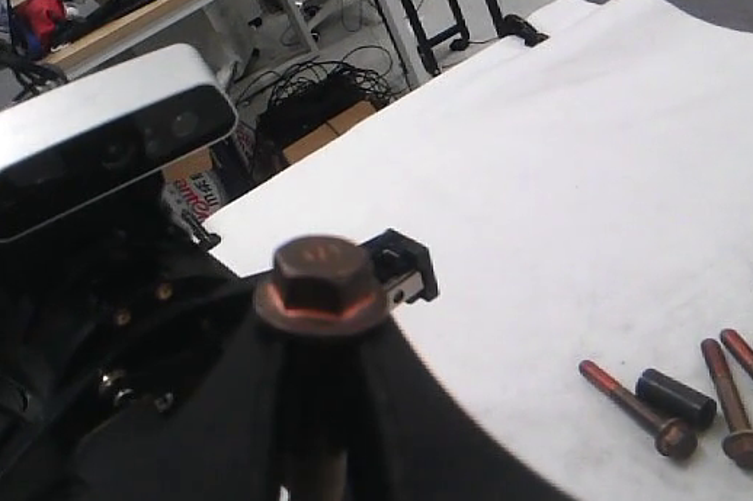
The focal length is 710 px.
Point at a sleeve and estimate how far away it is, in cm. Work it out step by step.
Location: (676, 397)
Opposite edges: (667, 414), (683, 383)
Span in the image = √((683 - 667)² + (414 - 383)²) = 35 px
Real span ≈ 1.8 cm
Distance from the camera = focal length × real span / span in the image = 710 × 1.8 / 35 = 36.5 cm
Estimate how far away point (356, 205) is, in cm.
64.7
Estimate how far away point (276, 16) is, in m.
3.708
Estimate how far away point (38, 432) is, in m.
0.179
